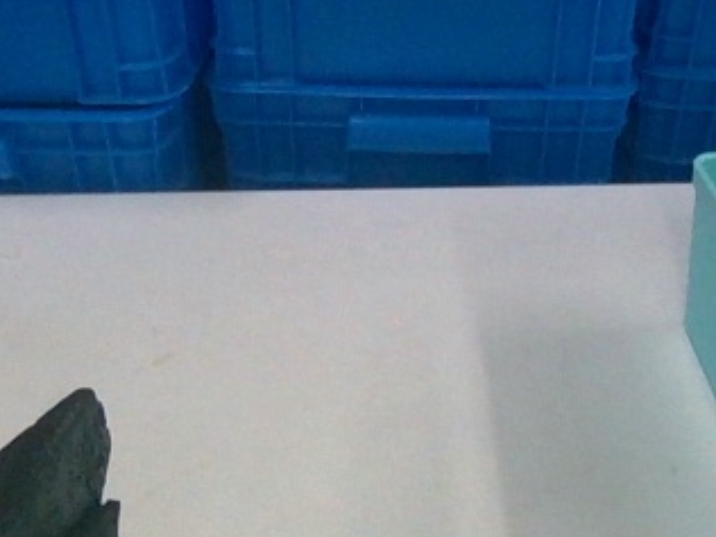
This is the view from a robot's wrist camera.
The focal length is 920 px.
- Estimate the distance that separates point x=560, y=78 and point x=30, y=529. Report lengths in centimetres. Leave out the unit.
= 60.5
- Next, the distance between point x=551, y=370 and point x=94, y=347. Report lengths in centimetres. Leave out the unit.
= 24.4
- Which is the more distant of point x=30, y=529 and point x=560, y=78?
= point x=560, y=78
- How far from the camera would you say point x=214, y=223 is (centimetres)? Leave out the unit.
= 60.4
- the depth at point x=492, y=214 (centimetres)? Leave out the unit.
= 60.2
